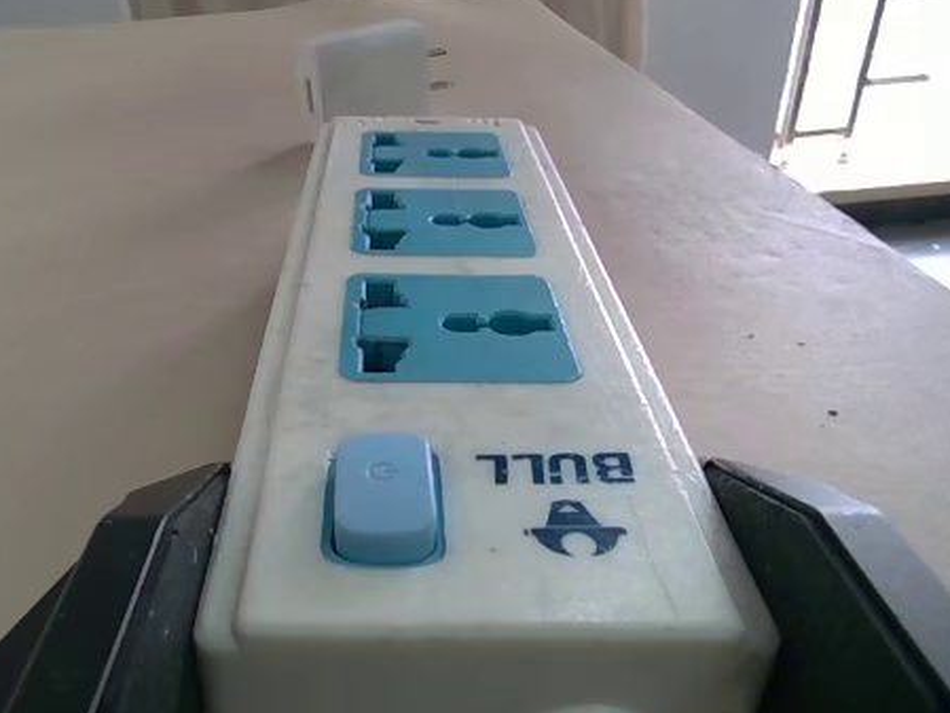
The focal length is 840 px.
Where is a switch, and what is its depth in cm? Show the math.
Location: (386, 479)
Opposite edges: (333, 500), (439, 500)
Apparent span = 439 - 333 = 106 px
Actual span ≈ 1.1 cm
Distance from the camera = focal length * actual span / apparent span = 840 * 1.1 / 106 = 8.7 cm
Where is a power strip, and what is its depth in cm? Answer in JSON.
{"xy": [479, 580], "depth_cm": 8.5}
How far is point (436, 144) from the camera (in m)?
0.208
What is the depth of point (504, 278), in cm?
14.5
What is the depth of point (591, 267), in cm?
15.1
